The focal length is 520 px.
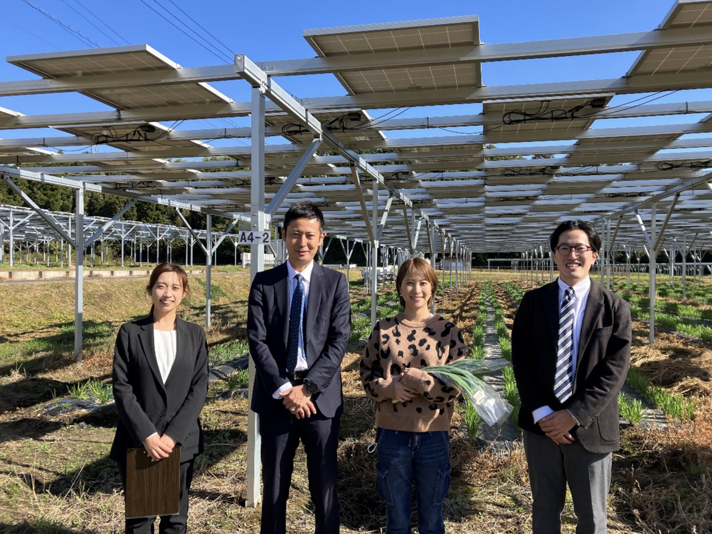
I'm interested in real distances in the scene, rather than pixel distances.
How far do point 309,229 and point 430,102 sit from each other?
277 cm

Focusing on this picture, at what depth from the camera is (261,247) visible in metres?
3.67

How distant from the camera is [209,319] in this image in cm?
1201

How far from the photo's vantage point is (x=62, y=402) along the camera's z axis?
18.0 ft

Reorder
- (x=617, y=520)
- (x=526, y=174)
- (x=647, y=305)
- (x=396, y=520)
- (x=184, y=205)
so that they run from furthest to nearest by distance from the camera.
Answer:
(x=647, y=305)
(x=184, y=205)
(x=526, y=174)
(x=617, y=520)
(x=396, y=520)

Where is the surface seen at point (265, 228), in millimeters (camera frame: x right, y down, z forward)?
(-653, -275, 3766)

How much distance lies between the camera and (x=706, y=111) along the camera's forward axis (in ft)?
16.9

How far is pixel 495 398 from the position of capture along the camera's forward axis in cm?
246

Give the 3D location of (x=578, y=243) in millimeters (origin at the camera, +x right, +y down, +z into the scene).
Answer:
(981, -104, 2301)

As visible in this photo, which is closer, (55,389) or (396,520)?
(396,520)

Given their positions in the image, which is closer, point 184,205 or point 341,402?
point 341,402

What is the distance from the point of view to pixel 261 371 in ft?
8.19

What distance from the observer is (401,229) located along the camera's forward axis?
20.2 metres

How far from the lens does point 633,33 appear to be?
368 cm

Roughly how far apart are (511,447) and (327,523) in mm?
2237

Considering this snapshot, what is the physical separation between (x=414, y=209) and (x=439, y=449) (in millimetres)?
9657

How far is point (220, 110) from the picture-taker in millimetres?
5255

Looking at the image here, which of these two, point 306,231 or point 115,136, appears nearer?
point 306,231

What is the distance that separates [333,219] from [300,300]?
1393 centimetres

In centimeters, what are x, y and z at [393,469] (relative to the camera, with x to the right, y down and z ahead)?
(17, 92, 238)

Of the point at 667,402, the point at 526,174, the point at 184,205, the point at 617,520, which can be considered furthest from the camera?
the point at 184,205

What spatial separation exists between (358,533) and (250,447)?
0.85 meters

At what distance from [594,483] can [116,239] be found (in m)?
37.7
